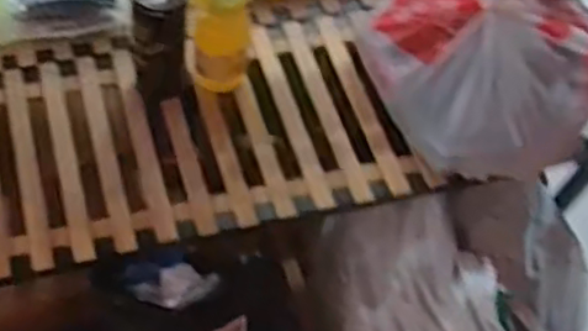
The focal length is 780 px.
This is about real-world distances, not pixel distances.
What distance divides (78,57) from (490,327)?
20.04 inches

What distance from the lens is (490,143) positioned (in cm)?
78.6

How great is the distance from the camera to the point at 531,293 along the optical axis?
0.931m

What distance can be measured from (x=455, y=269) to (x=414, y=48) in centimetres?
23.0

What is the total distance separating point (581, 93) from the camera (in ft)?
2.665

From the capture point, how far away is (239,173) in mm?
799

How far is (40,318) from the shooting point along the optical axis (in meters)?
0.789

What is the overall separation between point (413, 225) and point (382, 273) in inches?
2.53

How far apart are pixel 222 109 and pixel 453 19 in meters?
0.250

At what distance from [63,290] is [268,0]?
41.0cm

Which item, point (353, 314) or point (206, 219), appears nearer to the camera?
point (206, 219)

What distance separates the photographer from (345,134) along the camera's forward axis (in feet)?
2.743

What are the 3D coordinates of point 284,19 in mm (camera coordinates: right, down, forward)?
(-13, -168, 913)

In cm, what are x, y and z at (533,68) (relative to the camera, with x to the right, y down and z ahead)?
(22.5, -9.3, 79.5)

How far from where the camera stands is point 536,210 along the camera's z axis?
973mm

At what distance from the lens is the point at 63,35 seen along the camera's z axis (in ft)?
2.794

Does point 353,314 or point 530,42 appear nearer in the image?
point 530,42

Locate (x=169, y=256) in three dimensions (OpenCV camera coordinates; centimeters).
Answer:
(-12.7, 9.2, 78.7)

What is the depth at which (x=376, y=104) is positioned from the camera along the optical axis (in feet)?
2.831

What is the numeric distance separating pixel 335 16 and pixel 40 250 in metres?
0.433
